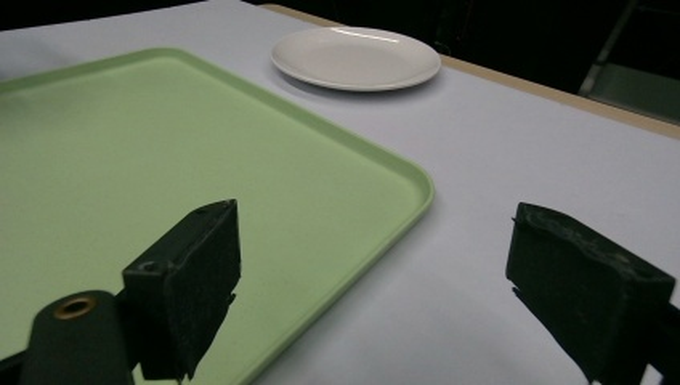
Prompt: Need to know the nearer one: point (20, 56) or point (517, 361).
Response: point (517, 361)

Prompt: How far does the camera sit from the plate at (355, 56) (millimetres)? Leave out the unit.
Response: 441

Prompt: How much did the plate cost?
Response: Can't tell from the photo.

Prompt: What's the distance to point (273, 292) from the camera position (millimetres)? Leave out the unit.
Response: 184

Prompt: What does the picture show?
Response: A green tray and a white plate sit on a white tabletop, with two dark gripper fingers in the foreground.

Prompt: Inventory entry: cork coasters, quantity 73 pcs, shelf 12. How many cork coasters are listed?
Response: The entry lists 73 pcs of cork coasters.

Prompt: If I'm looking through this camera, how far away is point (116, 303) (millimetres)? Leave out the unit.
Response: 61

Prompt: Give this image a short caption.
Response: Gripper over a green tray and plate

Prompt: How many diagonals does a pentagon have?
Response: A pentagon has five diagonals.

